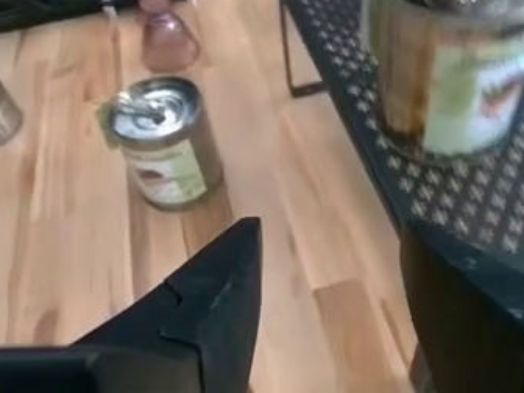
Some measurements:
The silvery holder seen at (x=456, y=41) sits 5.5in from the gripper's fingertips.
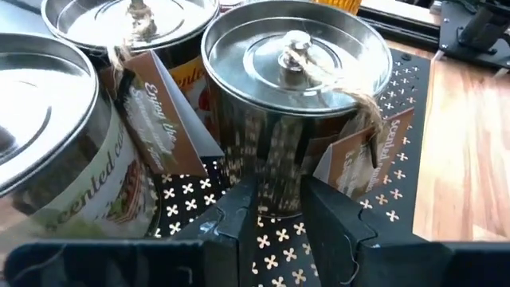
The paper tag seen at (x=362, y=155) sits 1.4in from the gripper's fingertips.
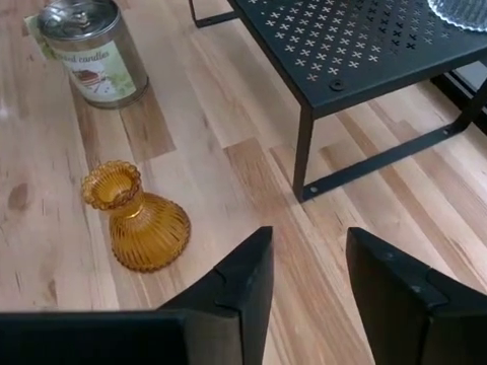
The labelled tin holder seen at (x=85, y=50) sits 12.4in from the gripper's fingertips.
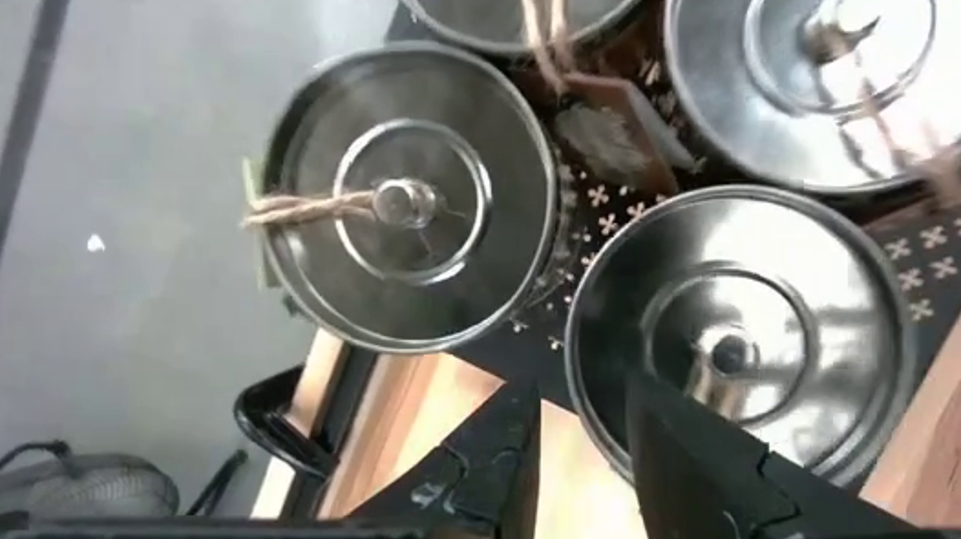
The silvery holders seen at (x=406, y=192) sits 2.7in from the gripper's fingertips.
